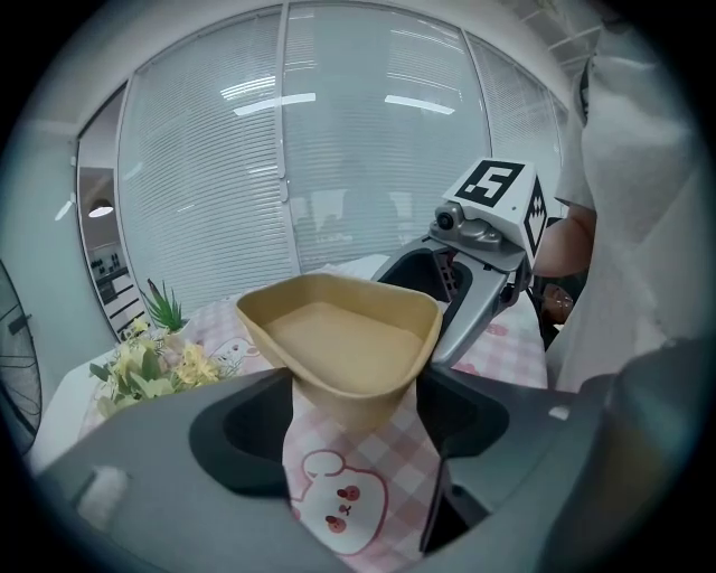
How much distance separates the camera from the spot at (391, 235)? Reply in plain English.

The depth at the spot at (391, 235) is 0.771m.

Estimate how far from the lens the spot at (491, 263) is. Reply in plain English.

The spot at (491, 263) lies at roughly 0.111m from the camera.

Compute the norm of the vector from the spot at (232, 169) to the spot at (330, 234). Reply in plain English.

The spot at (232, 169) and the spot at (330, 234) are 0.532m apart.

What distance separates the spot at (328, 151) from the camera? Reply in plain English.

The camera sees the spot at (328, 151) at a depth of 0.590m.

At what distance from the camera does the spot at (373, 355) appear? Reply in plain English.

The camera sees the spot at (373, 355) at a depth of 0.128m.

